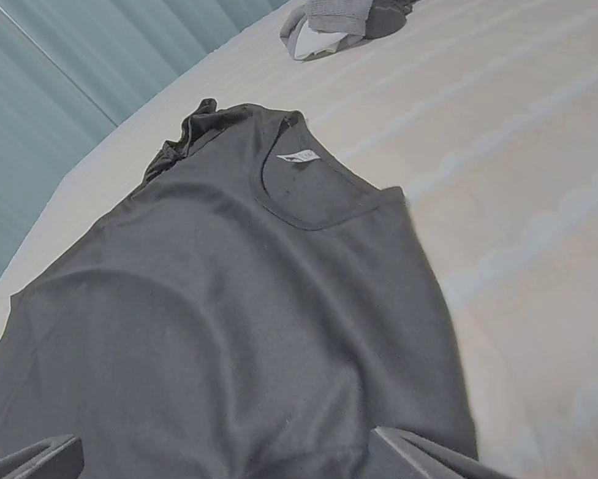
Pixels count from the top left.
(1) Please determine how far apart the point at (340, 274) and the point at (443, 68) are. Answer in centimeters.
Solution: 24.3 cm.
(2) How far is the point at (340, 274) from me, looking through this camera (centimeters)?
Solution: 18.2 cm.
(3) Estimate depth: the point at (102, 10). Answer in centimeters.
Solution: 112.3 cm.
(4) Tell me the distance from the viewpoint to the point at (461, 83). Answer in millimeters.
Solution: 260 mm.
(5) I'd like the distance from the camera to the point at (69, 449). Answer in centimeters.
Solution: 6.3 cm.
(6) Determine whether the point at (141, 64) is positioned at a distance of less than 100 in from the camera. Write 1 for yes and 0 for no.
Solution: 1
